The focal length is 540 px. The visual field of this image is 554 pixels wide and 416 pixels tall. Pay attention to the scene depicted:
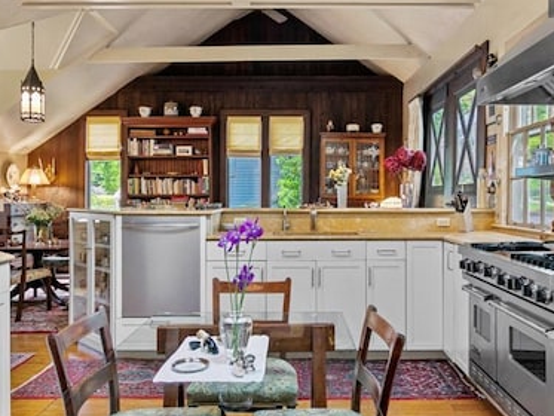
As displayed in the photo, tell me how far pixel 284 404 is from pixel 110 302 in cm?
247

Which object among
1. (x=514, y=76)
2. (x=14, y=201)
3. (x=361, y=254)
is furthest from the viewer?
(x=14, y=201)

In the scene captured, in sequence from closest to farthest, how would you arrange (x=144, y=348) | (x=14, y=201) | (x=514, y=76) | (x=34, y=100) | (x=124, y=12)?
(x=144, y=348) < (x=514, y=76) < (x=34, y=100) < (x=124, y=12) < (x=14, y=201)

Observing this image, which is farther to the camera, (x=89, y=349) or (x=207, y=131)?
(x=207, y=131)

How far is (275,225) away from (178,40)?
480cm

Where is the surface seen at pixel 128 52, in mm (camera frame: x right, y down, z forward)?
(-1952, -2051, 7148)

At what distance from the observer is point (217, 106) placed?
28.3 ft

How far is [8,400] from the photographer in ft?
9.12

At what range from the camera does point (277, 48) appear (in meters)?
7.08

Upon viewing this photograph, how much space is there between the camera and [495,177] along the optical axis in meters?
4.44

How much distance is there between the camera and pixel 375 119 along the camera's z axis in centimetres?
855

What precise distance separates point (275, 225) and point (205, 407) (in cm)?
276

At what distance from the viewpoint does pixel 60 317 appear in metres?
5.49

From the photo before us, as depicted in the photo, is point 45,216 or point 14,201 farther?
point 14,201

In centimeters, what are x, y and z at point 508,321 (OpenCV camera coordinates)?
(115, 56, 267)

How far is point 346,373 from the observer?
7.88 ft

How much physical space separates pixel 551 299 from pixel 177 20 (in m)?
6.61

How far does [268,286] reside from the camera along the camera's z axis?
2.60 m

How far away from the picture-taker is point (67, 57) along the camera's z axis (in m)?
6.68

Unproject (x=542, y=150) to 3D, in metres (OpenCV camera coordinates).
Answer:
(1.57, -0.34, 3.13)

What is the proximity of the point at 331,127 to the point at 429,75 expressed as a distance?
214cm

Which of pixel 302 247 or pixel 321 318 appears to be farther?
pixel 302 247

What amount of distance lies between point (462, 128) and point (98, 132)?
5.74 meters
